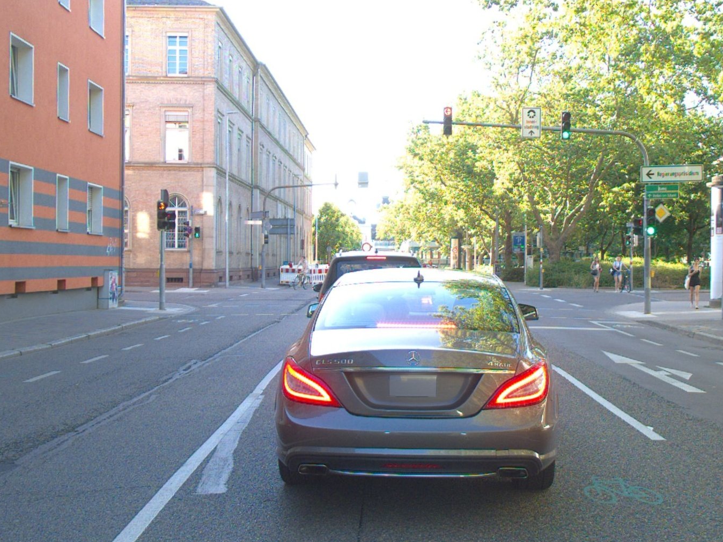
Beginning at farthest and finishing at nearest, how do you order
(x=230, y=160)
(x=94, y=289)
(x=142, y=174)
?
(x=230, y=160), (x=142, y=174), (x=94, y=289)

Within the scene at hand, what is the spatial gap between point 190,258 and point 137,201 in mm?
3829

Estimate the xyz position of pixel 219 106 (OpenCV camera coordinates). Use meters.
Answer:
(-7.41, -8.16, 45.47)

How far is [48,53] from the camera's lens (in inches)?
849

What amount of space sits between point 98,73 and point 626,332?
16.3 m

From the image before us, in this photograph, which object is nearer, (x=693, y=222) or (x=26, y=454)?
(x=26, y=454)

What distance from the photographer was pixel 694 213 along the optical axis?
5710 centimetres

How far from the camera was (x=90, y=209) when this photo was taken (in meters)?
25.2

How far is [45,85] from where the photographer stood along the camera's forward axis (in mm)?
21410

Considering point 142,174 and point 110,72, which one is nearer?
point 110,72

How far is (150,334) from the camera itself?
61.1ft

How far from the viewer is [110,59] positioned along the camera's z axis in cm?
2631

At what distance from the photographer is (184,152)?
45.2 m

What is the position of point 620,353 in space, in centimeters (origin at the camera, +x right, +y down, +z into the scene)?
(448, 135, 1478)

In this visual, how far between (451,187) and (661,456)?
62005 millimetres

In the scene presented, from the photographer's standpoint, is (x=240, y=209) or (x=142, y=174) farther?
(x=240, y=209)

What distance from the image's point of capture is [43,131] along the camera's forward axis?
2138cm

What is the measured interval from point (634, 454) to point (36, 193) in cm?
1751

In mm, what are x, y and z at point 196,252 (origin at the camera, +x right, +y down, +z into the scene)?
(-8405, -922, 44651)

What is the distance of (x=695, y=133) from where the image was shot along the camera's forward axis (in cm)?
5448

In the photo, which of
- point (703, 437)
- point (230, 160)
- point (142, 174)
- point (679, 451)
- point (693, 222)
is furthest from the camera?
point (693, 222)

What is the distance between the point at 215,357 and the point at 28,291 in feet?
26.9

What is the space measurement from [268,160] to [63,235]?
40696mm
